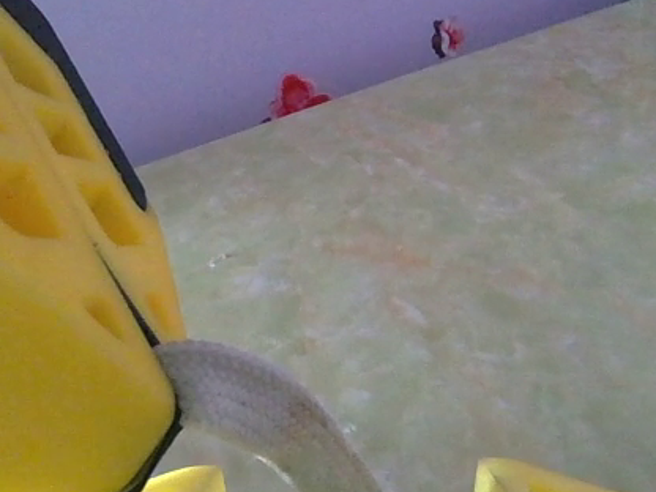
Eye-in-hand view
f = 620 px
Point column 377, row 402: less than 20 centimeters from camera? Yes or no?
No

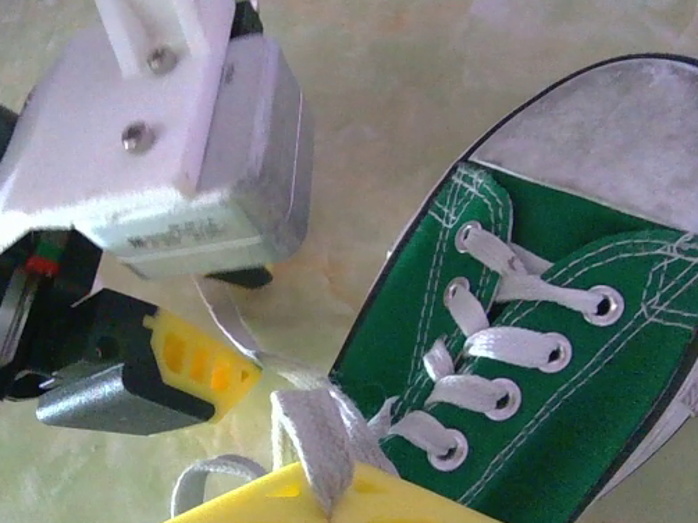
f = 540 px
Point column 612, row 504: less than 23 centimeters from camera? Yes or no?
Yes

